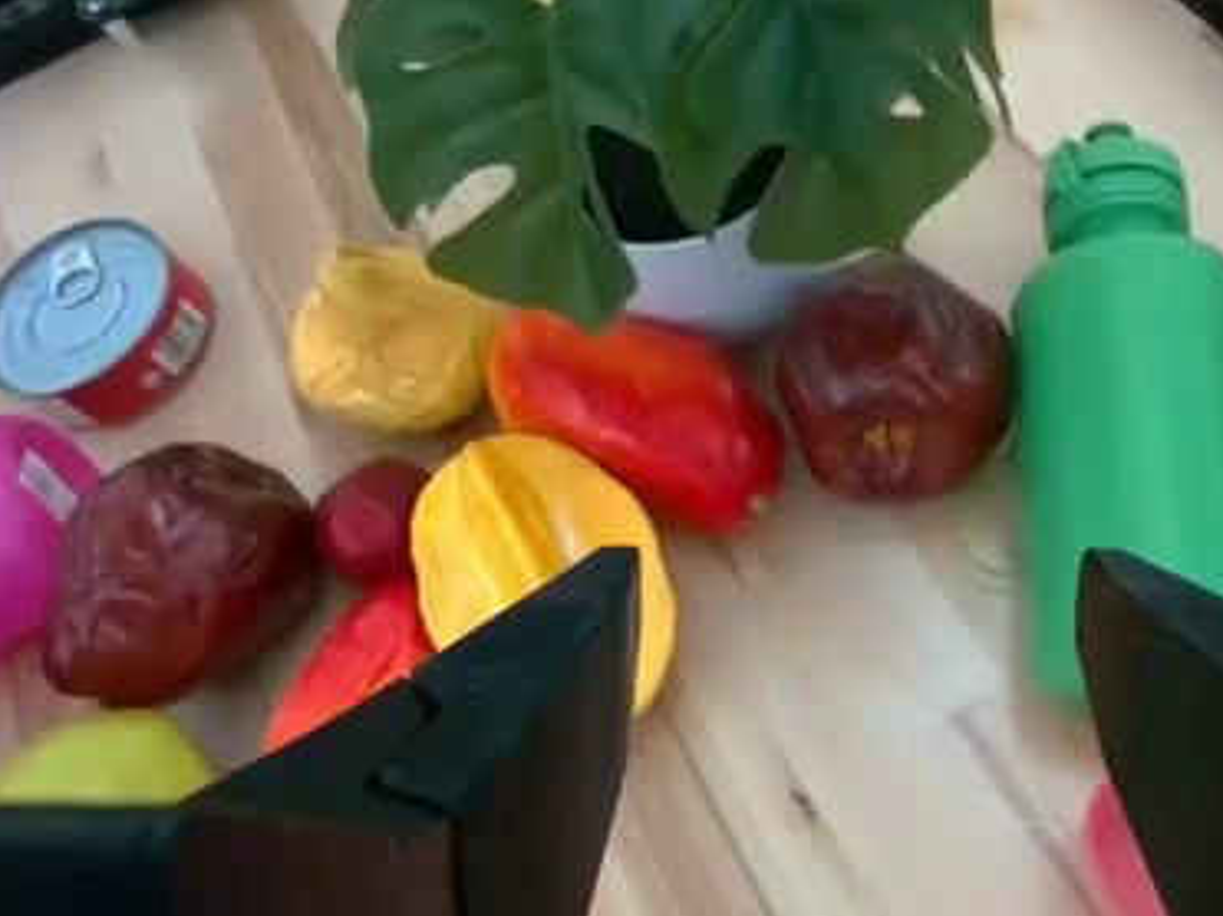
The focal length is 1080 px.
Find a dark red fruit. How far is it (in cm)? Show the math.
Location: (881, 377)
Edges: (780, 397), (1012, 361)
Apparent span = √((1012 - 780)² + (397 - 361)²) = 235 px
Actual span ≈ 7.2 cm
Depth = focal length × actual span / apparent span = 1080 × 7.2 / 235 = 33.1 cm
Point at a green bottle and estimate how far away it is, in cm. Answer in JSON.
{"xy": [1148, 420], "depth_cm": 30.4}
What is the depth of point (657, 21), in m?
0.215
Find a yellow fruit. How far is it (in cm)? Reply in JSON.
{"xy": [538, 542], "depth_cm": 32.4}
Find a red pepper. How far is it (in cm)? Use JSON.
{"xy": [637, 416], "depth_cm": 34.7}
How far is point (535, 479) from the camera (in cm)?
33.7
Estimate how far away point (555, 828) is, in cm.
7.8
